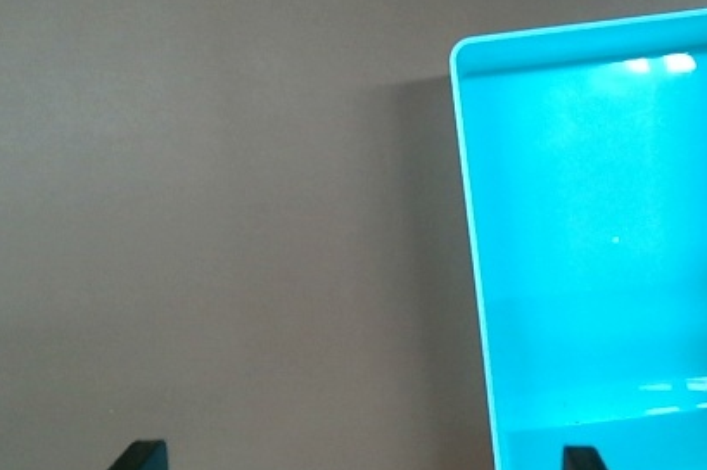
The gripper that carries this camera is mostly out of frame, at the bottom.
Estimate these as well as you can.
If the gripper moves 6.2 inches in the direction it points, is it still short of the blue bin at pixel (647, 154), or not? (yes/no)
Yes

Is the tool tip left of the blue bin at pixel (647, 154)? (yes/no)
Yes

